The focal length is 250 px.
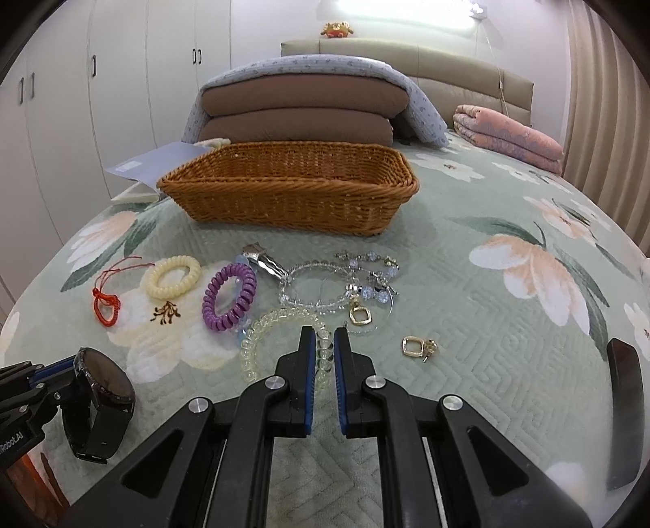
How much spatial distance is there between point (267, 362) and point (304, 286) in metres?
0.07

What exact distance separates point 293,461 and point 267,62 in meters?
0.83

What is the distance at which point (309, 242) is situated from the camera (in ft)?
0.79

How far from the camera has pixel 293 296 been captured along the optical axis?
0.616ft

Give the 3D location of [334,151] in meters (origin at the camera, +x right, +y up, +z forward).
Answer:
(0.015, 0.175, 0.339)

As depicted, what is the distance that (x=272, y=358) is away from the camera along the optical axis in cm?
14.4

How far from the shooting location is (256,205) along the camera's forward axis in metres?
0.24

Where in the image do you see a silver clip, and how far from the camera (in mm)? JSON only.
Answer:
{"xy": [264, 260], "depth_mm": 207}

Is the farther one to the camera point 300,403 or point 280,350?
point 280,350

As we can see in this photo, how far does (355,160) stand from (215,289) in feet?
0.89

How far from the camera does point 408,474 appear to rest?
0.134ft

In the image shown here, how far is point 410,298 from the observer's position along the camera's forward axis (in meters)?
0.18

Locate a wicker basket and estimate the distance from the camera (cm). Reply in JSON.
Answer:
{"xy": [284, 191], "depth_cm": 20.5}

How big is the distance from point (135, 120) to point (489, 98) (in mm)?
2218

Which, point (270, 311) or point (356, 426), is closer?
point (356, 426)

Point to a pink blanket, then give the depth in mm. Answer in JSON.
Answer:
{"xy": [508, 130], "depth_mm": 834}

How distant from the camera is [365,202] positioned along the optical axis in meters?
0.21

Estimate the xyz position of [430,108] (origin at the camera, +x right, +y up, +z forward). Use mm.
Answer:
(315, 481, 576)

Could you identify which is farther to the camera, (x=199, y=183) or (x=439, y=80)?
(x=439, y=80)

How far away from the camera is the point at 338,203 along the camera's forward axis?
21.4 centimetres

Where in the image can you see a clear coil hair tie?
(260, 337)
